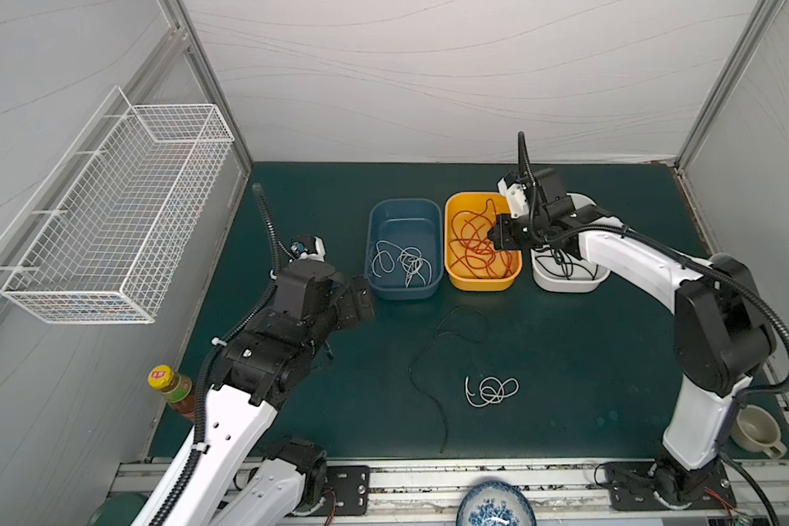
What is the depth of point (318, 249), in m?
0.677
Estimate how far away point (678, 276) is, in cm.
52.7
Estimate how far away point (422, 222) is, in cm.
110.0
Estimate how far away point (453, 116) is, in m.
1.145
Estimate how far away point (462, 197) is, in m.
1.084
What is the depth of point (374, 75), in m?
1.047
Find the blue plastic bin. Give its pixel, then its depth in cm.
(404, 242), 106.2 cm
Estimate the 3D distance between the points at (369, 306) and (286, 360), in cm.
19.5
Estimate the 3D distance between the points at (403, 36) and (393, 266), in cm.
49.7
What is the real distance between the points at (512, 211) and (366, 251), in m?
0.337
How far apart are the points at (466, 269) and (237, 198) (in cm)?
64.4
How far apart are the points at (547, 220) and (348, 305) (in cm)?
33.4
